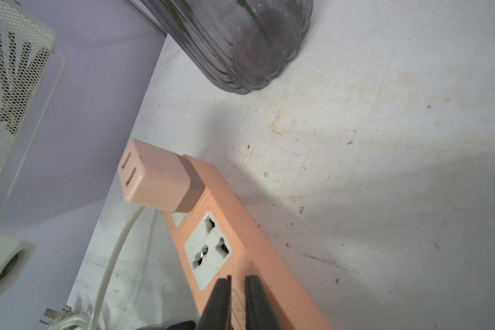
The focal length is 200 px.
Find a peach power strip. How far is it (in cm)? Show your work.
Pixel: (223, 245)
Opposite edges: (188, 282), (260, 230)
Apparent size = sqrt((260 - 188)^2 + (282 - 230)^2) = 89 px
Real size: about 5.6 cm
Depth = focal length * real size / apparent size = 200 * 5.6 / 89 = 12.6 cm
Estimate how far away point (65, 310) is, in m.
0.308
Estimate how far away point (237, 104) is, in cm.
19.1
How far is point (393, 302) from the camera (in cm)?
8.8
